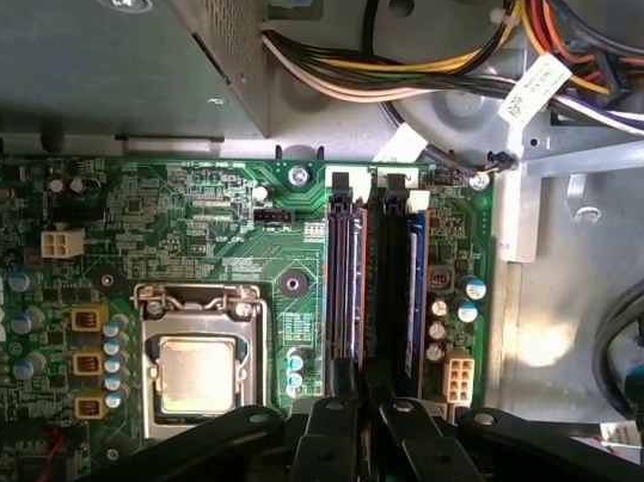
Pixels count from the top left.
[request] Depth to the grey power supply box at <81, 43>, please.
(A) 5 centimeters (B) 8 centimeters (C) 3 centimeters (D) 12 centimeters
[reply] B
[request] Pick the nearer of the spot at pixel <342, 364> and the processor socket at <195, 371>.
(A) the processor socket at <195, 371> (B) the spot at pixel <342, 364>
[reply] B
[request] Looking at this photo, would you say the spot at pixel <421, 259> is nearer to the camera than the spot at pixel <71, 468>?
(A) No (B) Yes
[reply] B
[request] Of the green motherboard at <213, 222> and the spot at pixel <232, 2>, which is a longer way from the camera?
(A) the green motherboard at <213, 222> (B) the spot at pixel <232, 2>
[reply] A
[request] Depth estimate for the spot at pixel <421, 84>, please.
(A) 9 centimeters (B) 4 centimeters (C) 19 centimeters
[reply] C
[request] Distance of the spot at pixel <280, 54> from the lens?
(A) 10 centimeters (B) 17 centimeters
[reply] B
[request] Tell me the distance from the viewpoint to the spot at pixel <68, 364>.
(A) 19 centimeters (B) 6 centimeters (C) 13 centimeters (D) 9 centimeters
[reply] A
